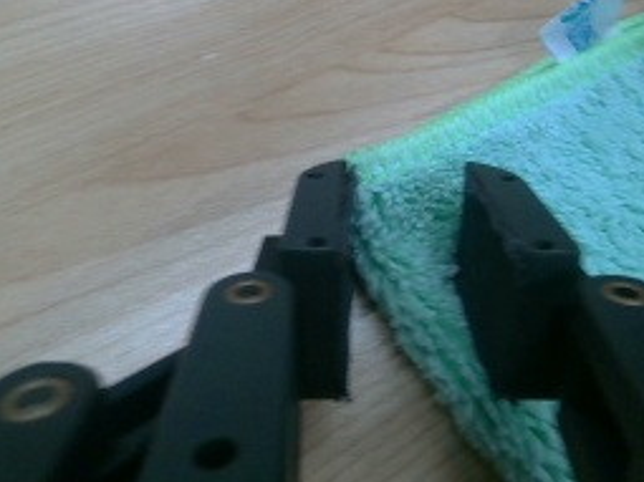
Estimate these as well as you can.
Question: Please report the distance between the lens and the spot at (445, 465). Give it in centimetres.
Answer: About 9.7 centimetres.

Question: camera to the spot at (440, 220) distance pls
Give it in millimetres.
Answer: About 101 millimetres.

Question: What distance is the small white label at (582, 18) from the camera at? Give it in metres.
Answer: About 0.114 metres.

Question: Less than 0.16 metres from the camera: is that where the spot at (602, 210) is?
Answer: Yep.

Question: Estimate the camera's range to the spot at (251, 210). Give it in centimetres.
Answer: About 11.2 centimetres.

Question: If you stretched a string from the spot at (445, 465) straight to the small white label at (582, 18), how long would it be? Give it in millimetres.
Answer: About 98 millimetres.

